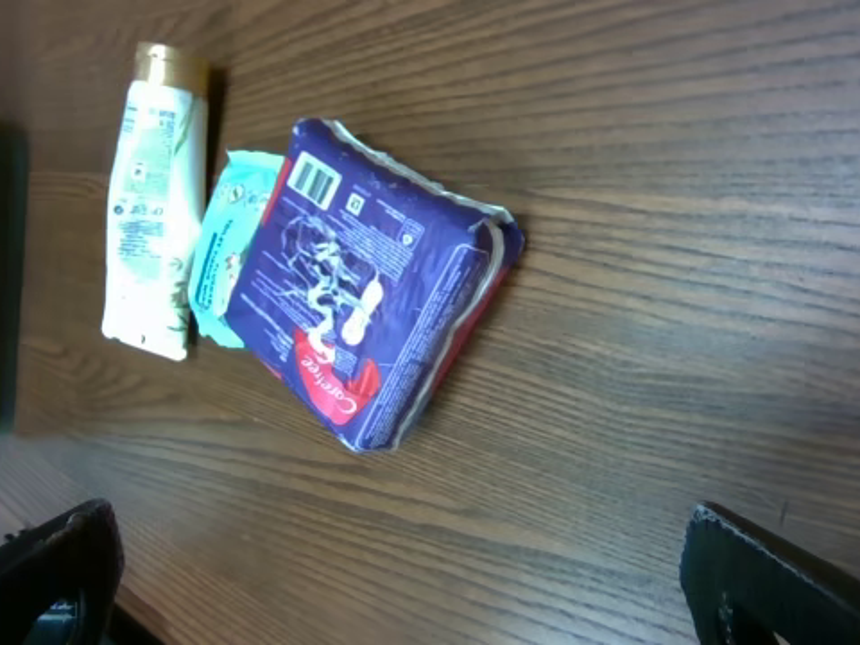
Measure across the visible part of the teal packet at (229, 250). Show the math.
Physical span ≈ 12.5 cm
Opposite edges: (210, 337), (251, 152)
Apparent span = sqrt((251 - 210)^2 + (337 - 152)^2) = 189 px
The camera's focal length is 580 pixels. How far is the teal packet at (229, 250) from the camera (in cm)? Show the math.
Distance from the camera = focal length * physical span / apparent span = 580 * 12.5 / 189 = 38.4 cm
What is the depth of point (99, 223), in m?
0.51
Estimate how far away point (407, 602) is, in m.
0.33
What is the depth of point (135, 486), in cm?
47.9
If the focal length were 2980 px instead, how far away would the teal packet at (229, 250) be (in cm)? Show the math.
Distance from the camera = focal length * physical span / apparent span = 2980 * 12.5 / 189 = 197.1 cm
